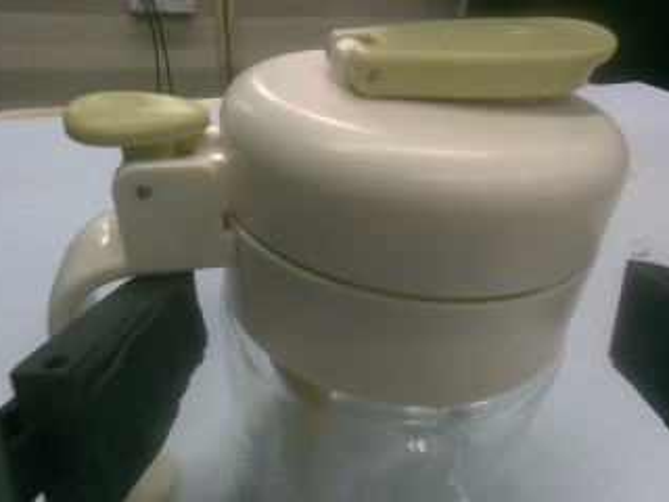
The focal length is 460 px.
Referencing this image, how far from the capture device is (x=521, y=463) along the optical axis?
0.153 metres

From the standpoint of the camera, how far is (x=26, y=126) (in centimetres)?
36.0

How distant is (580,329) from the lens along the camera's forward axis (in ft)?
0.682

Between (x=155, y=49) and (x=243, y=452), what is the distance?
4.764 feet

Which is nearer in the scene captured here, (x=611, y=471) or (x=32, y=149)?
(x=611, y=471)

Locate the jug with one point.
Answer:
[410, 260]

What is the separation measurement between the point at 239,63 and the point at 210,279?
1.414 m

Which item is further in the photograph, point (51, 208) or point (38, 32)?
point (38, 32)

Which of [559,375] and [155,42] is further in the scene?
[155,42]

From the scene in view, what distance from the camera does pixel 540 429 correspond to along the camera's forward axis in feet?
0.538

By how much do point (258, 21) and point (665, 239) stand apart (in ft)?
4.660

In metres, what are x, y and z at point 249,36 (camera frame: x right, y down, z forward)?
(-0.264, -0.674, 1.440)

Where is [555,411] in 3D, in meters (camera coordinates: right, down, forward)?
(0.086, 0.062, 0.171)

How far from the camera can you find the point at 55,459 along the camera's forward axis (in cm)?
6.1

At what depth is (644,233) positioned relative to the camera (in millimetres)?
284

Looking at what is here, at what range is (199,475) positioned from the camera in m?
0.146

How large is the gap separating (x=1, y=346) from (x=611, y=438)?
0.237 metres

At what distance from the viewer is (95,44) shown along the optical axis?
127.9cm
